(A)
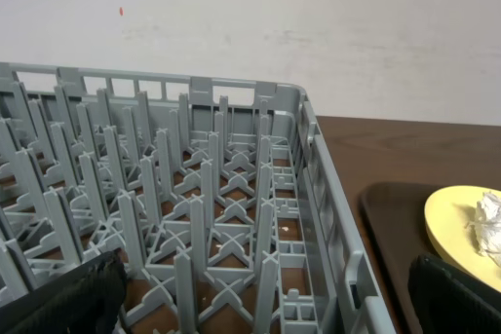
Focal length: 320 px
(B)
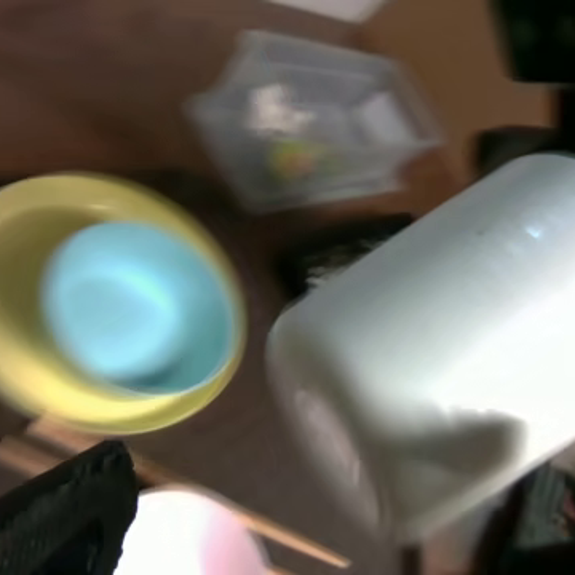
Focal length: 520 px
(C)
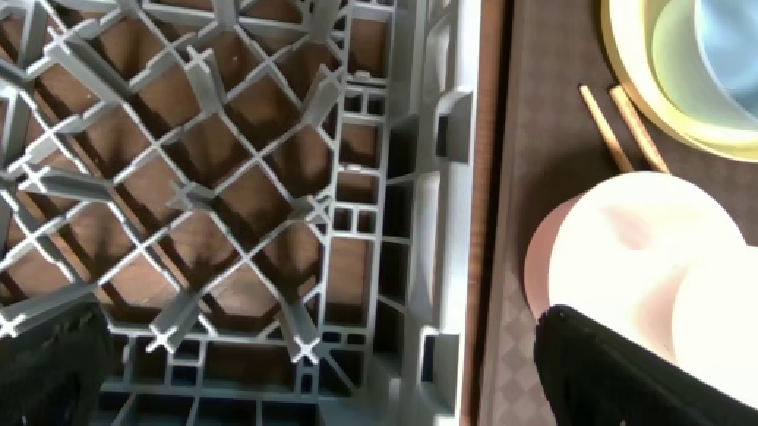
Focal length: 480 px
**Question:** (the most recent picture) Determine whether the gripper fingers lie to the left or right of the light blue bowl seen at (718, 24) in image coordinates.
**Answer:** left

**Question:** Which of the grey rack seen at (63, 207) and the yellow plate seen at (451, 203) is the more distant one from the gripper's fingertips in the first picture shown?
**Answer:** yellow plate

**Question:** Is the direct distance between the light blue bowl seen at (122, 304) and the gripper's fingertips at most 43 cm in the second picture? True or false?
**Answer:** True.

